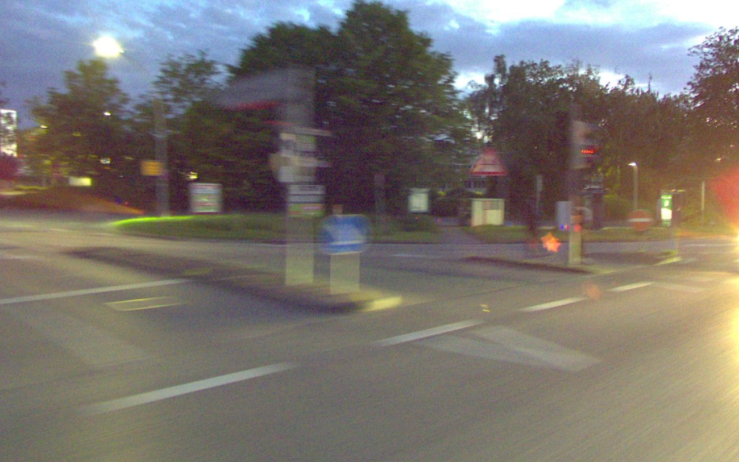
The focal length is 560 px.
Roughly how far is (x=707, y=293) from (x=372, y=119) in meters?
22.6

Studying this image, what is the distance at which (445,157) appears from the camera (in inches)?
1281

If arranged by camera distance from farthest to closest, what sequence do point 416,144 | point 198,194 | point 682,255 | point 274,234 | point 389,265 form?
point 416,144, point 198,194, point 274,234, point 682,255, point 389,265

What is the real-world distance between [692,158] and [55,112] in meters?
57.0

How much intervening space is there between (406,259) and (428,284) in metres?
4.34

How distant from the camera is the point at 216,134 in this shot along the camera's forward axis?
94.6 feet

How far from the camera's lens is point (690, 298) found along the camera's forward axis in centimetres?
931

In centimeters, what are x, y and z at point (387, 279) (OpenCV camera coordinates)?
(36, 95, 1163)

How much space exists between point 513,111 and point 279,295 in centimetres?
4669

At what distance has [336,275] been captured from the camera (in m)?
12.1

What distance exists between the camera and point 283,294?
29.2 ft

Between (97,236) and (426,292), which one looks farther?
(97,236)

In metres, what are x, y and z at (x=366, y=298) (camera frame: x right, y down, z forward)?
(-0.06, 0.96, 8.37)

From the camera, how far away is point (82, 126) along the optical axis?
3888 cm

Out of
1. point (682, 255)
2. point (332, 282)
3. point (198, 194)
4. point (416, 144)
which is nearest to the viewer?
point (332, 282)

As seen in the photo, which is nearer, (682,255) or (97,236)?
(682,255)

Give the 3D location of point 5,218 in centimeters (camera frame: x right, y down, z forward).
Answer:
(-2051, -68, 3093)

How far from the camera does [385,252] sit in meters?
17.5

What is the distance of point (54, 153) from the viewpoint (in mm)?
41696

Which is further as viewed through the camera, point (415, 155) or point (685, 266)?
point (415, 155)

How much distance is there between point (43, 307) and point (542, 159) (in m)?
49.3

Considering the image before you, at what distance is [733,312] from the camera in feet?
26.5

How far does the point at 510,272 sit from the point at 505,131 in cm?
4377
